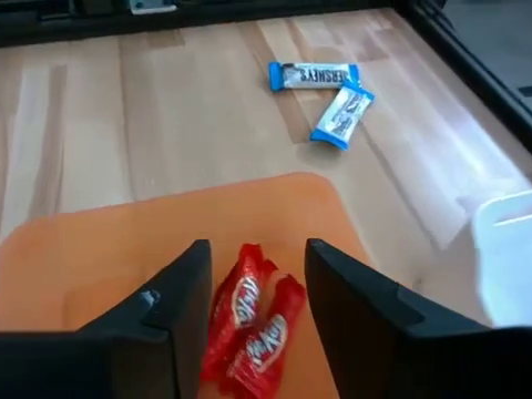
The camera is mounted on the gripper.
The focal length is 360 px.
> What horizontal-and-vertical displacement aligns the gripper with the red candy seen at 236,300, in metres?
0.009 left, then 0.073 down
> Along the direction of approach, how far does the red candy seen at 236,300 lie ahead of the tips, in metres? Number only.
0.078
